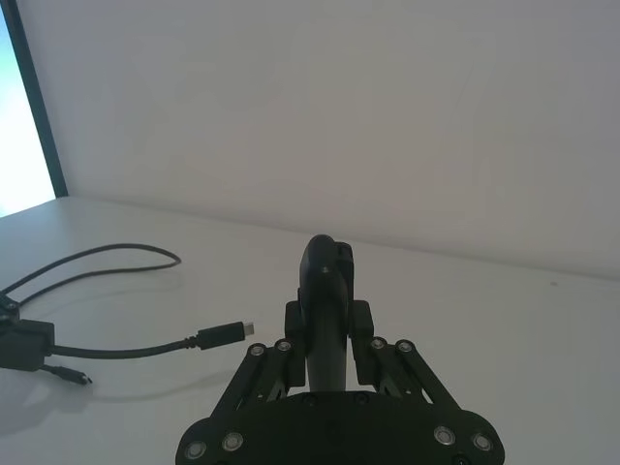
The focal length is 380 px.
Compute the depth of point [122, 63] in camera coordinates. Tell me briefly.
Roughly 63.9 centimeters.

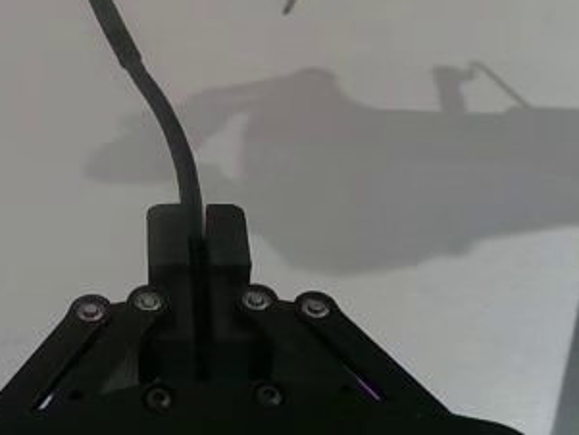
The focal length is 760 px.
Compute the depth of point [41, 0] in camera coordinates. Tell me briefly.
Roughly 41.6 centimeters.

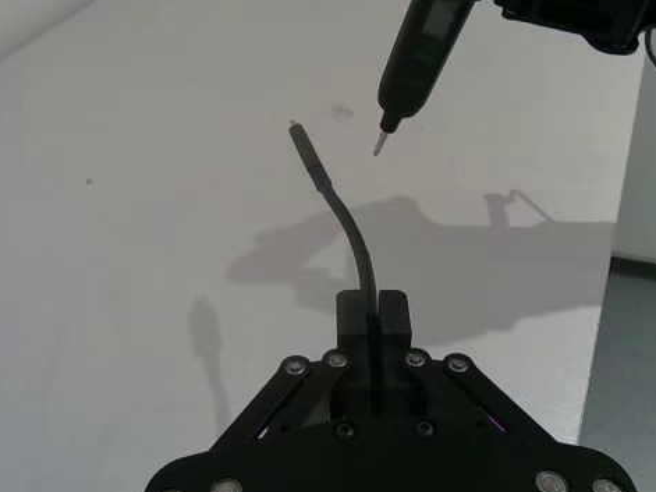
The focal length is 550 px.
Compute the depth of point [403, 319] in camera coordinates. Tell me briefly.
Roughly 16.0 centimeters.

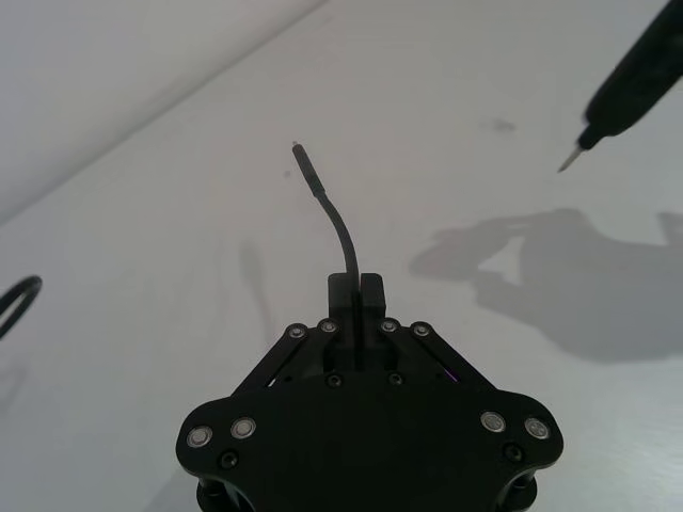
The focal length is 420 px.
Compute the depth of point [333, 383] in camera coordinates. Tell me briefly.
Roughly 10.8 centimeters.

